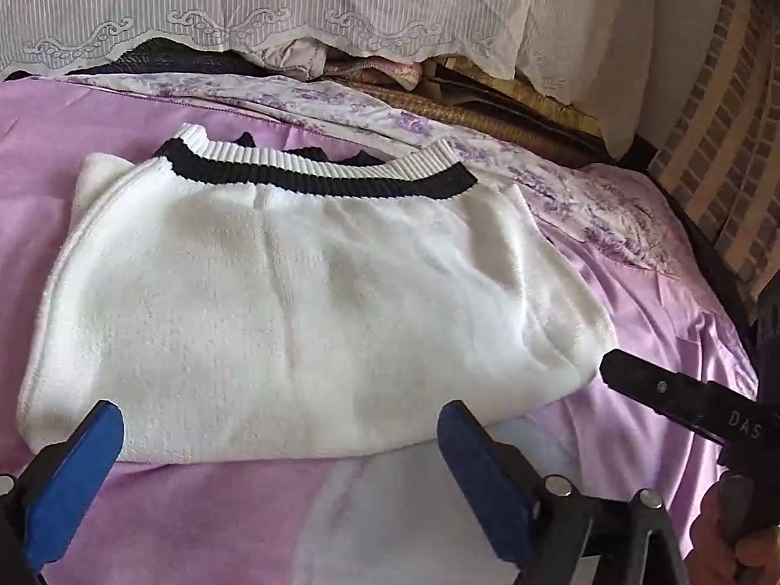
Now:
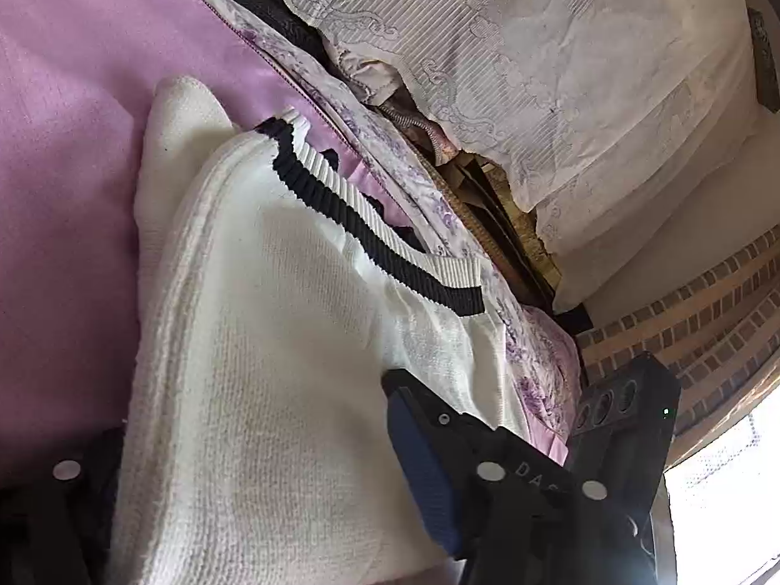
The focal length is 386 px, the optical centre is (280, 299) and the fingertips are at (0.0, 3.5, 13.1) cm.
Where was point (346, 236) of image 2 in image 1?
[257, 188]
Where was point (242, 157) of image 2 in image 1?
[124, 183]
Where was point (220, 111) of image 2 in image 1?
[121, 161]
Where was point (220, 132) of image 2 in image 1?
[119, 174]
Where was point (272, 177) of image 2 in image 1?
[174, 181]
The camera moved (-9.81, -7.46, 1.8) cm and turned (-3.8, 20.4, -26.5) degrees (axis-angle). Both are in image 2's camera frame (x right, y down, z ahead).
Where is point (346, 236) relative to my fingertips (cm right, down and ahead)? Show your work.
Match in image 1: (257, 188)
Lens distortion: small
With the camera's turn undone = (257, 188) rotated by (3.8, -20.4, 26.5) degrees = (179, 121)
Parallax in x = 179 - 346 = -167 px
Pixels from centre = 179 - 280 = -101 px
Depth = (focal length × move right - pixels from centre × move ahead) / parallax = (386 × (-9.81) - (-101) × 1.8) / (-167) = (-3786.66 - (-181.8)) / (-167) = -3604.86 / (-167) = 21.6 cm
Right of the camera = (x - centre x) × depth / focal length = (346 - 280) × 21.6 / 386 = 3.7 cm
Down from the camera = (y - centre y) × depth / focal length = (236 - 299) × 21.6 / 386 = -3.5 cm
Offset = (right, down, depth) - fingertips = (3.7, -3.5, 21.6) - (0.0, 3.5, 13.1) = (3.7, -7.0, 8.5) cm
Would closing now pinch that exact spot? no
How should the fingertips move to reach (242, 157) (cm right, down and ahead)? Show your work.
Match in image 1: (124, 183)
Lens distortion: noticeable, but triangulation still works here
With the camera's turn undone = (124, 183) rotated by (3.8, -20.4, 26.5) degrees = (27, 18)
Parallax in x = 27 - 242 = -215 px
Pixels from centre = 27 - 280 = -253 px
Depth = (focal length × move right - pixels from centre × move ahead) / parallax = (386 × (-9.81) - (-253) × 1.8) / (-215) = (-3786.66 - (-455.4)) / (-215) = -3331.26 / (-215) = 15.5 cm
Right of the camera ≈ -1.6 cm
Down from the camera ≈ -6.0 cm
Offset = (right, down, depth) - fingertips = (-1.6, -6.0, 15.5) - (0.0, 3.5, 13.1) = (-1.6, -9.5, 2.4) cm
Would closing now pinch that exact spot? no
